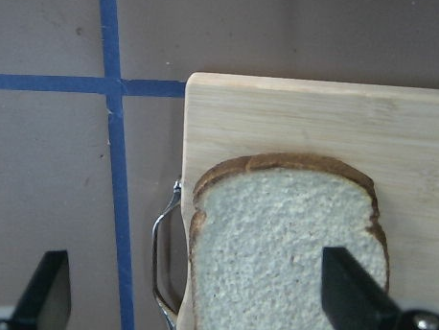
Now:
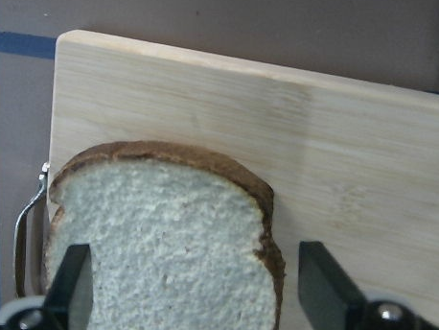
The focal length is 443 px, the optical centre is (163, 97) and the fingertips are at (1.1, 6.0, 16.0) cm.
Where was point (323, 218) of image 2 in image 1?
[413, 196]
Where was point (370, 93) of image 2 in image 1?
out of view
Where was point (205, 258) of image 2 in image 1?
[326, 239]
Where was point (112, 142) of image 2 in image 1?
[237, 157]
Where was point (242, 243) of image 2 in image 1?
[355, 223]
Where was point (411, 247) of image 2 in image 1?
out of view
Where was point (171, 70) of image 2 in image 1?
[283, 98]
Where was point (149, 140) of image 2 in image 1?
[268, 153]
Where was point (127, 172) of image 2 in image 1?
[257, 179]
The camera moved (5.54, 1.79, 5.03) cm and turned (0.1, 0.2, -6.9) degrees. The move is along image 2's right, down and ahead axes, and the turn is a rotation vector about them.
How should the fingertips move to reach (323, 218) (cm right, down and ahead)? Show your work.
Same point in image 1: (413, 196)
Lens distortion: small
Without the rotation = (413, 196) rotated by (-0.1, -0.2, 6.9) degrees = (397, 226)
Shift in x = 397 - 323 = 74 px
Pixels from centre = 397 - 163 = 234 px
Depth = (focal length * move right - pixels from centre * move ahead) / shift = (443 * 5.54 - 234 * 5.03) / 74 = (2454.22 - 1177.02) / 74 = 1277.2 / 74 = 17.3 cm
Right of the camera = (x - centre x) * depth / focal length = (323 - 163) * 17.3 / 443 = 6.2 cm
Down from the camera = (y - centre y) * depth / focal length = (218 - 97) * 17.3 / 443 = 4.7 cm
Offset = (right, down, depth) - fingertips = (6.2, 4.7, 17.3) - (1.1, 6.0, 16.0) = (5.1, -1.3, 1.3) cm
Between the fingers? no
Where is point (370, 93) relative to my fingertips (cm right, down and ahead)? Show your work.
Same point in image 1: out of view, so can't triangulate
Depth ~ 15.3 cm
Right of the camera = (x - centre x) * depth / focal length = (370 - 163) * 15.3 / 443 = 7.1 cm
Down from the camera = (y - centre y) * depth / focal length = (93 - 97) * 15.3 / 443 = -0.1 cm
Offset = (right, down, depth) - fingertips = (7.1, -0.1, 15.3) - (1.1, 6.0, 16.0) = (6.0, -6.1, -0.7) cm
Between the fingers? no
